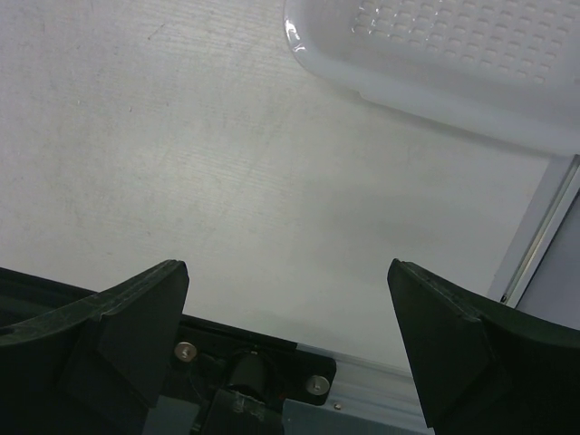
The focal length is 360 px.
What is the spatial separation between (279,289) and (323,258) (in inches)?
2.47

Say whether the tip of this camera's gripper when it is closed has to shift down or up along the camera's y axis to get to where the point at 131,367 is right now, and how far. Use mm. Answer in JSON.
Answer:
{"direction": "down", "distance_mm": 23}

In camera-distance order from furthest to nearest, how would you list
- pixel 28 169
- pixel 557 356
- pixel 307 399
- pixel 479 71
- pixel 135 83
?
pixel 307 399 > pixel 28 169 > pixel 135 83 > pixel 479 71 > pixel 557 356

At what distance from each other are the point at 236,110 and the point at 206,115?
0.102ft

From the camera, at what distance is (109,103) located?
349mm

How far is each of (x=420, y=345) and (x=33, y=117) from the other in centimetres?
41.7

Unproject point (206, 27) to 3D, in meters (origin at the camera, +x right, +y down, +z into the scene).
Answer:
(-0.074, -0.169, 0.318)

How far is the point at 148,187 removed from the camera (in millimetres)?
374

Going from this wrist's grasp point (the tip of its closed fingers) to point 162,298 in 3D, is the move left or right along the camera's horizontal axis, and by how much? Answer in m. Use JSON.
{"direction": "left", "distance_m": 0.039}

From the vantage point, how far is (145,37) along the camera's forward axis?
0.325 meters

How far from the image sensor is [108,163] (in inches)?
14.55

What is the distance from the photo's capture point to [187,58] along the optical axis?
1.076 feet

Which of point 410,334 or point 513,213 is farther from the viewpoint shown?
point 513,213

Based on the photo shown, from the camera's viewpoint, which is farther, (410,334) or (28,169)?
(28,169)

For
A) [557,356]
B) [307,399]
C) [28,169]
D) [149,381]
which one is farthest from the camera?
[307,399]

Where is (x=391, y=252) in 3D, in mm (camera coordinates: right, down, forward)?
(108, 38, 372)

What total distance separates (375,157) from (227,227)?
168 millimetres

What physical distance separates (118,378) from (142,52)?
0.322 meters

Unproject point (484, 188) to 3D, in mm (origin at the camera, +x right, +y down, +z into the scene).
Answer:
(189, -27, 341)

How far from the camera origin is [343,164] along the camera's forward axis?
346mm

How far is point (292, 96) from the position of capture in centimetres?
33.1

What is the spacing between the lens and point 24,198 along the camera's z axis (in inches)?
15.46

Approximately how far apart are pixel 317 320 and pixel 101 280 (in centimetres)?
25.8

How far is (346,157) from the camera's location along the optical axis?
1.128ft

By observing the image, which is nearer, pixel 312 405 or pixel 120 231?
pixel 120 231

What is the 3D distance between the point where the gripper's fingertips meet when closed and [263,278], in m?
0.254

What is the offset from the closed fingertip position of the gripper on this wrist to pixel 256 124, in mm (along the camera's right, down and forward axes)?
(-27, -107, 193)
